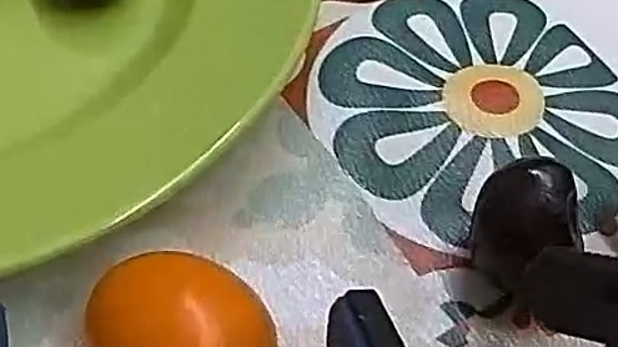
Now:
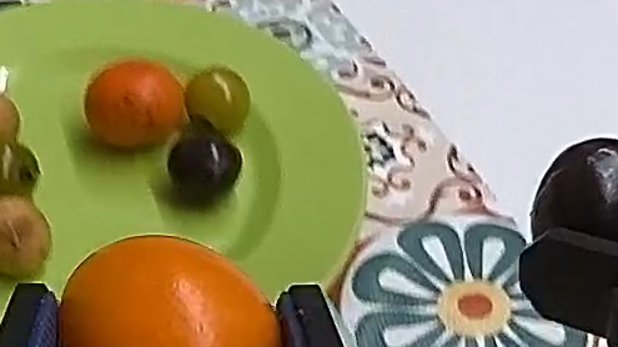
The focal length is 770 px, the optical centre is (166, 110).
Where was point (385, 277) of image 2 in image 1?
[364, 70]
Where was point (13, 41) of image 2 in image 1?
out of view
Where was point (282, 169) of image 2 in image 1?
out of view
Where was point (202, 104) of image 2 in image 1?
out of view
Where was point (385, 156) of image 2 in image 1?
out of view
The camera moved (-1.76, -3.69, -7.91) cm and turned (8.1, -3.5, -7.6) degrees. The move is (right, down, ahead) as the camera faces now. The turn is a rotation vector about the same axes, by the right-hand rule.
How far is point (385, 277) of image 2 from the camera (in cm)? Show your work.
Match in image 1: (364, 70)
Lens distortion: too large to triangulate
Estimated depth ~ 27.4 cm
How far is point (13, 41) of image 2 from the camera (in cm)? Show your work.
Match in image 1: out of view, so can't triangulate
Estimated depth ~ 36.1 cm
